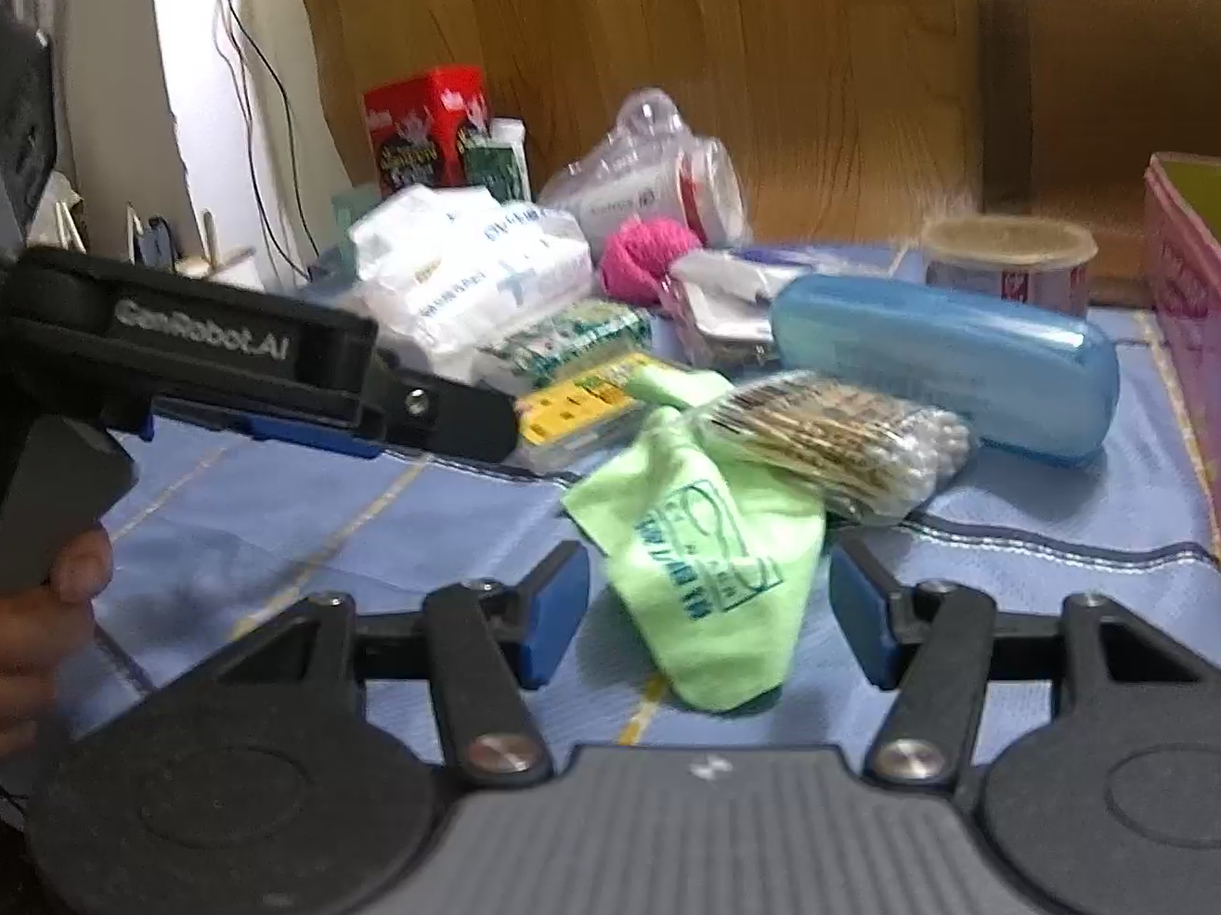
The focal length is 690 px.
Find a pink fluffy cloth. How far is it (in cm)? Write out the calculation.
Pixel: (638, 257)
Edges: (612, 235), (666, 275)
Apparent size = sqrt((666 - 612)^2 + (275 - 235)^2) = 67 px
Actual size ≈ 4.1 cm
Depth = focal length * actual size / apparent size = 690 * 4.1 / 67 = 42.2 cm
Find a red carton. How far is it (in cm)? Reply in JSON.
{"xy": [416, 119], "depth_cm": 51.0}
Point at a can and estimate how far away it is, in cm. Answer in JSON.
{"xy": [1035, 262], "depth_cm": 25.5}
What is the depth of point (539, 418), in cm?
27.5
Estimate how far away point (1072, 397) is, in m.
0.195
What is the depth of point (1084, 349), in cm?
19.3
